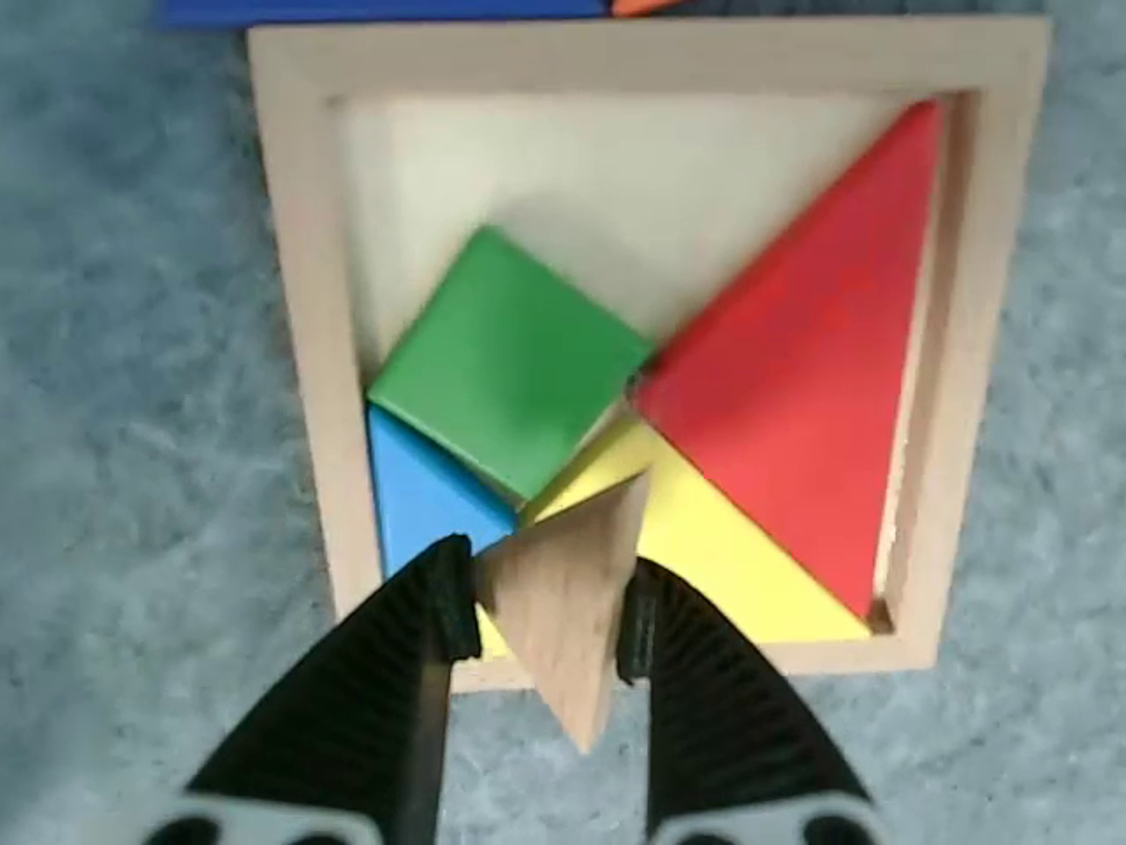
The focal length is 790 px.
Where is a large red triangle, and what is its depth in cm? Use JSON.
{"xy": [771, 391], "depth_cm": 14.1}
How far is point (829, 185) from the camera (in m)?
0.134
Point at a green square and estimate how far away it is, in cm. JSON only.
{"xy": [511, 365], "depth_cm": 13.5}
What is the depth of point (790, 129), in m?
0.130
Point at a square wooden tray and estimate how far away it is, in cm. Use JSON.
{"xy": [979, 62], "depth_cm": 12.4}
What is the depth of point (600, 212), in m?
0.134
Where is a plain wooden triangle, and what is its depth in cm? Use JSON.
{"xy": [553, 581], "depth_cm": 11.2}
